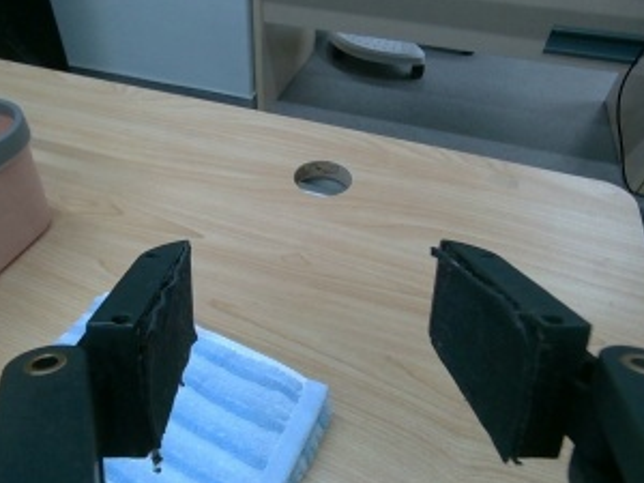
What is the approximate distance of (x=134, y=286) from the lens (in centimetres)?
7.8

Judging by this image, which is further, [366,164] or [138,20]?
[138,20]

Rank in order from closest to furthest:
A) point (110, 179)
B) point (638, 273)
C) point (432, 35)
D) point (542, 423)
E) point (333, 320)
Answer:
point (542, 423), point (333, 320), point (638, 273), point (110, 179), point (432, 35)

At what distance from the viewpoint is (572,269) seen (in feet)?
1.125

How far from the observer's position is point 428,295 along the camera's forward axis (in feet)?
1.038

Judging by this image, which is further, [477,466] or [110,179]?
[110,179]

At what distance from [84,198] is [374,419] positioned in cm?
28.0

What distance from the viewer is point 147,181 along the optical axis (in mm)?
384

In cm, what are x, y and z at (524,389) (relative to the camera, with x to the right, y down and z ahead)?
(3.0, 2.2, 7.2)

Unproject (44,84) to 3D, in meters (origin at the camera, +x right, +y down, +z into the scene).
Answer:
(-0.316, -0.179, 0.499)

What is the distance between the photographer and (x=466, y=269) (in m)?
0.091

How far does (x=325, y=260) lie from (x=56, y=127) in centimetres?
31.1

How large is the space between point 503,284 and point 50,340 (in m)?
0.276

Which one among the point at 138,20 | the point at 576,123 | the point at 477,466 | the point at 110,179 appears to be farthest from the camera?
the point at 576,123

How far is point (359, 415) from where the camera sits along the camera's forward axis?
253 millimetres

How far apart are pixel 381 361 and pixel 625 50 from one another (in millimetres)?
1212

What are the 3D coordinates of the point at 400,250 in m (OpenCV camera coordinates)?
(0.055, 0.006, 0.345)

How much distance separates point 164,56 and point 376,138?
1.285m

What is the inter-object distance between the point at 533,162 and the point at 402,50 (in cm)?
64.8

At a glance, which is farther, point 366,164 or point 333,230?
point 366,164

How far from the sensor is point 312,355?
0.277m

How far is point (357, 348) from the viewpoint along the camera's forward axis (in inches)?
11.12

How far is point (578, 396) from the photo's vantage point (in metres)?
0.071
